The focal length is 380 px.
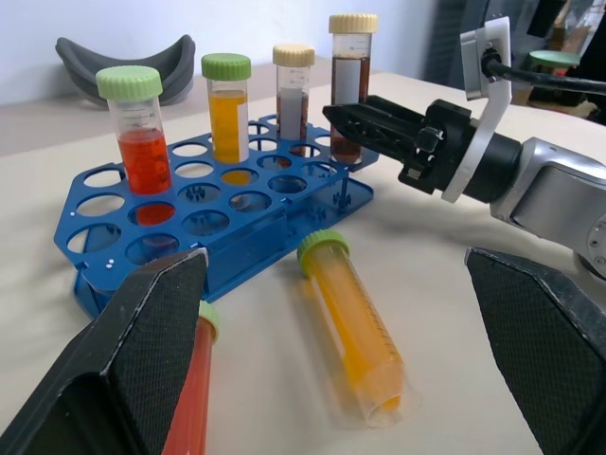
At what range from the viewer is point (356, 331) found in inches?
7.55

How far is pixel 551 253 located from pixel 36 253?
0.376 metres

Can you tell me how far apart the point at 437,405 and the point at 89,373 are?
0.550ft

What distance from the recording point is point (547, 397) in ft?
0.225

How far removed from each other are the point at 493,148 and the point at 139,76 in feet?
0.758

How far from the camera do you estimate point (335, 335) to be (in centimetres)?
20.0

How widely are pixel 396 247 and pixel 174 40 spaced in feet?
1.837

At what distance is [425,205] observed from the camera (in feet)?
1.099

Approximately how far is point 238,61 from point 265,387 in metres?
0.216

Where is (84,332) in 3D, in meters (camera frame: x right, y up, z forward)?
(-0.037, -0.018, 0.063)

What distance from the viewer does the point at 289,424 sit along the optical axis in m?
0.170

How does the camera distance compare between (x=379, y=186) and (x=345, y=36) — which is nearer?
(x=345, y=36)

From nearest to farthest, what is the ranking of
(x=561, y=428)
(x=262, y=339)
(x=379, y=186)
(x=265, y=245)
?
(x=561, y=428)
(x=262, y=339)
(x=265, y=245)
(x=379, y=186)

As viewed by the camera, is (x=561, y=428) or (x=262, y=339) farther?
(x=262, y=339)

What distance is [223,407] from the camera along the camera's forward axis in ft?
0.575

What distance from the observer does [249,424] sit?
6.65 inches

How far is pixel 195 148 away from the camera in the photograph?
1.116ft

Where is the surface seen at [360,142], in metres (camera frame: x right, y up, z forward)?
(0.042, 0.065, 0.283)

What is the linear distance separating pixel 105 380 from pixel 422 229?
27.6 cm

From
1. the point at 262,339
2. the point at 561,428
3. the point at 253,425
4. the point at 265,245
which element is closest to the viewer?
the point at 561,428

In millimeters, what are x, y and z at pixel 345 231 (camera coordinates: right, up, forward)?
(33, -3, 301)

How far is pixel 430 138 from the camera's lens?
242 millimetres
